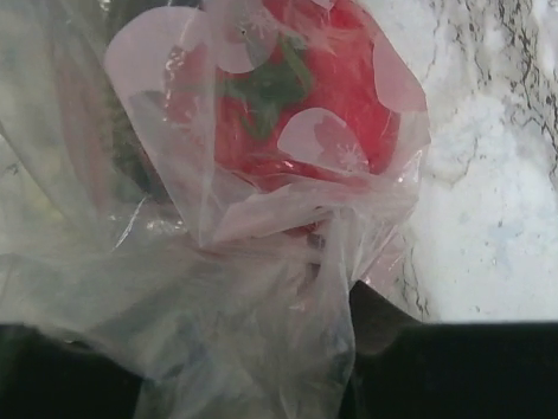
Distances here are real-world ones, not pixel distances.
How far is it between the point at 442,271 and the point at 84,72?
0.553ft

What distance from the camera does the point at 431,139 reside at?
191 mm

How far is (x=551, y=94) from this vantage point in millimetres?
189

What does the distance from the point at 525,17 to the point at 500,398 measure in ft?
0.66

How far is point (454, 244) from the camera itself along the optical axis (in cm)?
19.4

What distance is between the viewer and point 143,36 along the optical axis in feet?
0.44

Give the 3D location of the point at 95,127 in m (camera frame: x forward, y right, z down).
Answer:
(0.187, -0.074, -0.033)

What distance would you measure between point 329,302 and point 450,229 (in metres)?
0.12

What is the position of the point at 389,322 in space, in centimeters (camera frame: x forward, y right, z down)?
(8.1, 1.9, 1.9)

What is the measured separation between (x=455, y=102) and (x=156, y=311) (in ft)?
0.50

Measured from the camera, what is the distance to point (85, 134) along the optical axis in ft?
0.62

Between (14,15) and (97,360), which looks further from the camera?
(14,15)

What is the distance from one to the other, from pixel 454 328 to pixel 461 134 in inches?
6.82

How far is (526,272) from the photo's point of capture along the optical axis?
195 millimetres

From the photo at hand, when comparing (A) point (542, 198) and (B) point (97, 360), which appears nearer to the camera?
(B) point (97, 360)

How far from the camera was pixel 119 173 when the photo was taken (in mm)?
186

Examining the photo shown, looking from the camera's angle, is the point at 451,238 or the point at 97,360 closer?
the point at 97,360

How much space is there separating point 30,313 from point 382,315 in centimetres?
16.4

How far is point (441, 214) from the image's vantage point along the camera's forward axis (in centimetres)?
19.3

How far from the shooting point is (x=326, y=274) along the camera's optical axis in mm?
109

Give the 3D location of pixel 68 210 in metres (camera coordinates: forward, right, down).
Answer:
(0.193, -0.086, 0.000)
